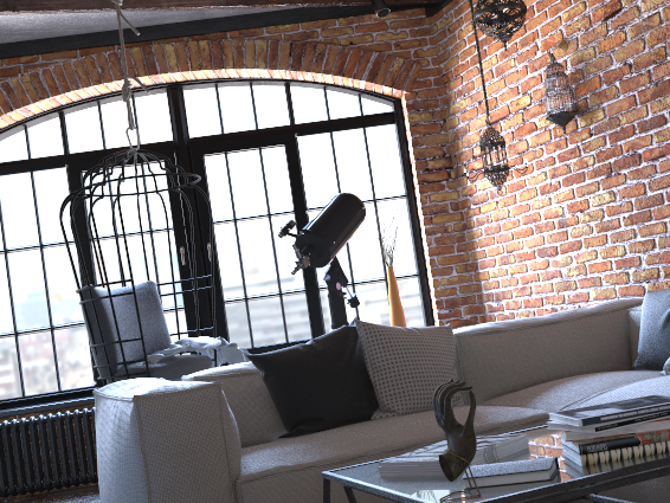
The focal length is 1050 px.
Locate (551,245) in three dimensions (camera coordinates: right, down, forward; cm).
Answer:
(116, -3, 558)

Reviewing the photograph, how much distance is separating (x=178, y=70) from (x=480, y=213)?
2.06m

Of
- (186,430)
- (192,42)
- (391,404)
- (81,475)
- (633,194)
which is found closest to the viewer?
(186,430)

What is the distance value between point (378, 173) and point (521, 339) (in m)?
40.5

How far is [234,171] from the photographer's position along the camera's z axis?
44645 mm

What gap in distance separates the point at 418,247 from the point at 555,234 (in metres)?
1.40

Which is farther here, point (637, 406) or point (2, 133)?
point (2, 133)

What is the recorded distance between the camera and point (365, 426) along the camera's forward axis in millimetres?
3564

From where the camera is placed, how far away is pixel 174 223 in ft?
22.3

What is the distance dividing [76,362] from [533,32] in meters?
39.7

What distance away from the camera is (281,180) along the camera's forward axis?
147 feet

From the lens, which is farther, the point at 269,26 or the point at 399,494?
the point at 269,26

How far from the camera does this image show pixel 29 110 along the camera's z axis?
21.8ft

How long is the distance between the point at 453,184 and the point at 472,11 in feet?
4.42

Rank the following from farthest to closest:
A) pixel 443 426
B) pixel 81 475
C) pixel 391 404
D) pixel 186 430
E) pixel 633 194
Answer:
1. pixel 81 475
2. pixel 633 194
3. pixel 391 404
4. pixel 186 430
5. pixel 443 426

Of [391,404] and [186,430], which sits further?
[391,404]

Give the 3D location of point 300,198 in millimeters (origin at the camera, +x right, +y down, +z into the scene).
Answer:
(-222, -345, 6820)

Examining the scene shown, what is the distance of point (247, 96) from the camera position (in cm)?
4490

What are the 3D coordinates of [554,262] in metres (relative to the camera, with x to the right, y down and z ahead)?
(1.18, 0.06, 5.56)

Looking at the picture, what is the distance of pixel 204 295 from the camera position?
676cm

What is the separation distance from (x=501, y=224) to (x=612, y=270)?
113 centimetres

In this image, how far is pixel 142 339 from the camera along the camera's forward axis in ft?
15.8

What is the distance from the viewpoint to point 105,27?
21.4ft
